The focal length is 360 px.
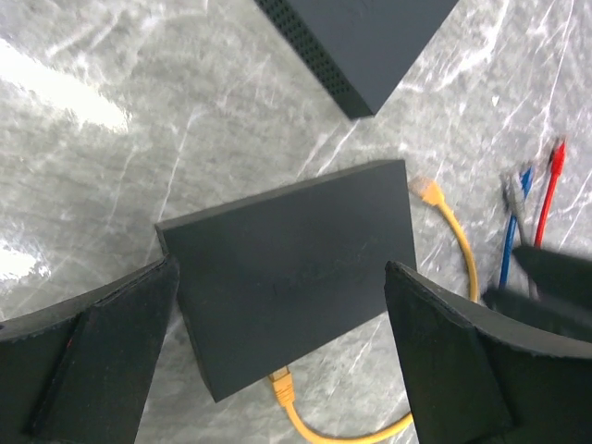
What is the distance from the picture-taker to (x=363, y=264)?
9.13 inches

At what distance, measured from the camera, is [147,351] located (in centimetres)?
11.9

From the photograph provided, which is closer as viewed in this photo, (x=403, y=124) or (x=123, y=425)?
(x=123, y=425)

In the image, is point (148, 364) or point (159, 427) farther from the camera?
point (159, 427)

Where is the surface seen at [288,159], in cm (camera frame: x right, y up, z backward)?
(-0.4, 4.0, -22.3)

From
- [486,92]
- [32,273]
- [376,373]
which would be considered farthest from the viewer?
[486,92]

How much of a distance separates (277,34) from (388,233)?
14.0cm

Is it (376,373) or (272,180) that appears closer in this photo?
(272,180)

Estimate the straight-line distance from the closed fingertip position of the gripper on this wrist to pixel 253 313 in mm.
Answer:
59

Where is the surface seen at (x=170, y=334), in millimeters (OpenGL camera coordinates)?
(-69, -61, -201)

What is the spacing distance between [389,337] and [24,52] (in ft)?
0.943

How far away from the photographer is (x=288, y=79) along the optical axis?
216mm

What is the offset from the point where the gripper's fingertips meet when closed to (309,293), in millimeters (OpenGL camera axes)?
(15, -23, -64)

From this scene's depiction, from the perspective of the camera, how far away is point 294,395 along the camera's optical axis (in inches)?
9.12

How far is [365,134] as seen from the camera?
9.89 inches

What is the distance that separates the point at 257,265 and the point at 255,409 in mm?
108

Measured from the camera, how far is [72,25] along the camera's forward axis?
0.526ft

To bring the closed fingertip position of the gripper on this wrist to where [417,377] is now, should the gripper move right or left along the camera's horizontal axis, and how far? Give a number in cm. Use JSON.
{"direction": "right", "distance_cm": 4.3}

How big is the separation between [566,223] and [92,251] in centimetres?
47.8

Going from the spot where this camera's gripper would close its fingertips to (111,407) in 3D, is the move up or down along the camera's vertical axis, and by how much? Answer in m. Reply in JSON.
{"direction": "down", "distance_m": 0.032}

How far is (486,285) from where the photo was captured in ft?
1.142

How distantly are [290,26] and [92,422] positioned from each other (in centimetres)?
19.8

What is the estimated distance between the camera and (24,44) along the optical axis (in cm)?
15.3

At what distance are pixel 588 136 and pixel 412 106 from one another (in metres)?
0.291

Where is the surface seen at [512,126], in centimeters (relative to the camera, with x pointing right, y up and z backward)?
(20.5, 9.2, -33.7)

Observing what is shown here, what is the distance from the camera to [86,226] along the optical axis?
0.571ft

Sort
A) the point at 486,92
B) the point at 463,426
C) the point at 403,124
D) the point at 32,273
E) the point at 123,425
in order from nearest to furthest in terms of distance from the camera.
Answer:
the point at 463,426 → the point at 123,425 → the point at 32,273 → the point at 403,124 → the point at 486,92
